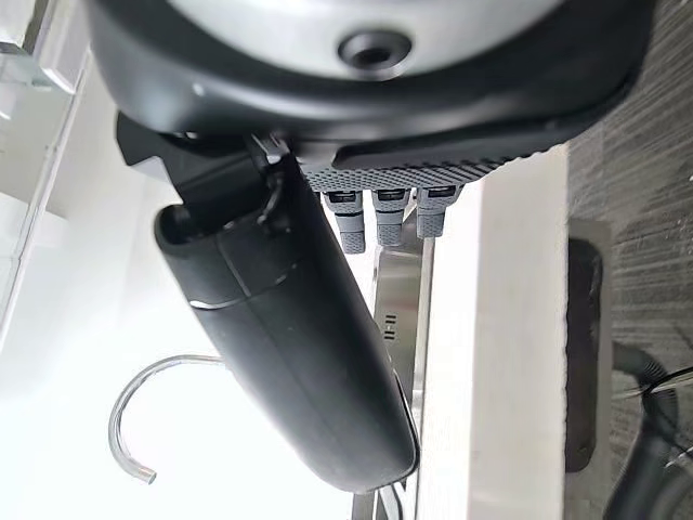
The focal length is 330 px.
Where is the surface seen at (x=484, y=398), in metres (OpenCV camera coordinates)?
(0.093, 0.084, 0.220)

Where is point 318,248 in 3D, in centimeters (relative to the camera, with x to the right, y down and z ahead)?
(-0.5, -0.5, 6.6)

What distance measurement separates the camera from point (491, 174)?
0.790 ft

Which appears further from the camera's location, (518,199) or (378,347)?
(518,199)

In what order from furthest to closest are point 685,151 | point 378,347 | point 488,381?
point 685,151 > point 488,381 > point 378,347

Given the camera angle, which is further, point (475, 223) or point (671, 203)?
point (671, 203)

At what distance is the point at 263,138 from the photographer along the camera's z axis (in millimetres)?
57

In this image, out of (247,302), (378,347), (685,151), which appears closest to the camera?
(247,302)

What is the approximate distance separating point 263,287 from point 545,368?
0.234 metres

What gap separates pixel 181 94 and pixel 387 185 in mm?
64

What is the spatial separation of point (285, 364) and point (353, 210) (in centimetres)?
9.6

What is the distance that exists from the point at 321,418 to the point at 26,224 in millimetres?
2016

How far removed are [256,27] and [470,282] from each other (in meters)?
0.228

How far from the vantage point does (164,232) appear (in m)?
0.059

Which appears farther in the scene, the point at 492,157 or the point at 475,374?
the point at 475,374

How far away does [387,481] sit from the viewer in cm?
10.3

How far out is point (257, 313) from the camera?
2.54 inches

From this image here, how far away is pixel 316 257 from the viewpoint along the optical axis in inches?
2.57

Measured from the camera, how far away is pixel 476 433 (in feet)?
0.711

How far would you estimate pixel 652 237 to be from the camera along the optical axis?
777 mm

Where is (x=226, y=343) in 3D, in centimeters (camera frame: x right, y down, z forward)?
(-2.5, 1.5, 6.9)

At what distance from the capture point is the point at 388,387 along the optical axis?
0.286ft

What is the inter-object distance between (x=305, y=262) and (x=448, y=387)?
226 millimetres
